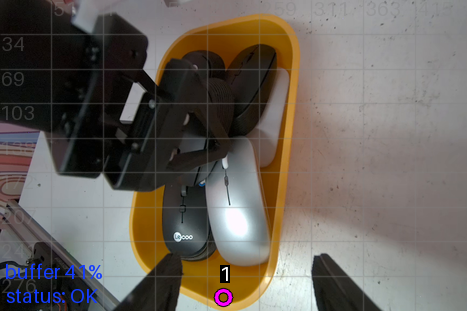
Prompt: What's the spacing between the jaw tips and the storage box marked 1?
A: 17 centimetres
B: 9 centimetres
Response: B

